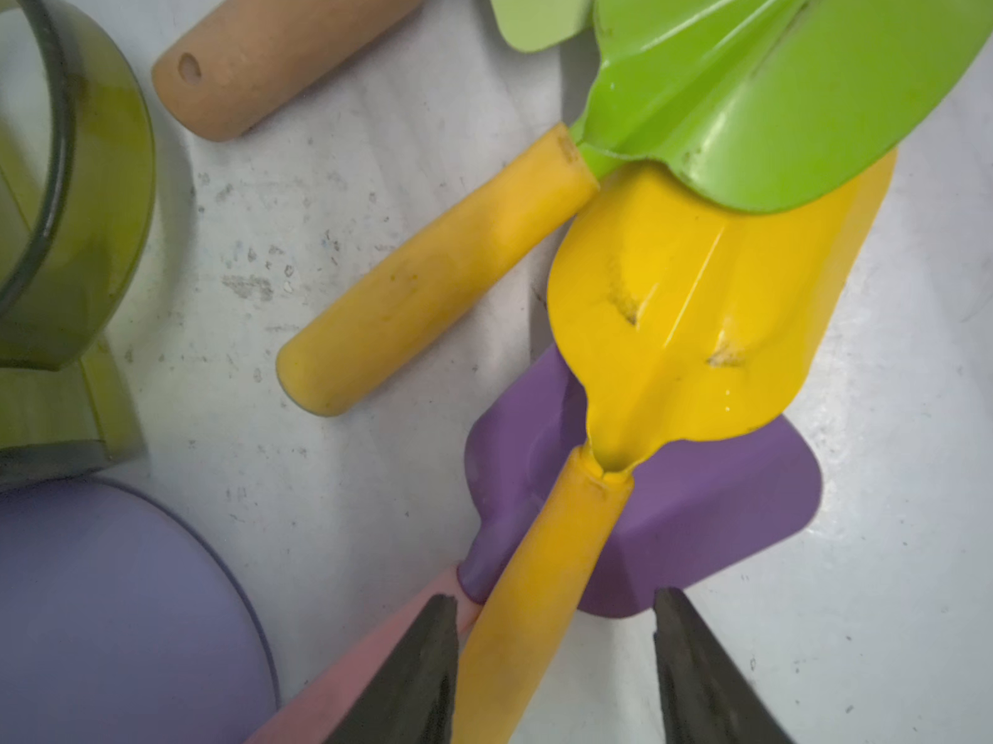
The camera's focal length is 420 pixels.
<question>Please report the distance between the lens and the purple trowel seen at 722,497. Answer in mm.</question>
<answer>113mm</answer>
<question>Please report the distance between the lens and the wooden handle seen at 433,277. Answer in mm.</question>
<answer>102mm</answer>
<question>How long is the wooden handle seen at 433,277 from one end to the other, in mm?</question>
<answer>95mm</answer>
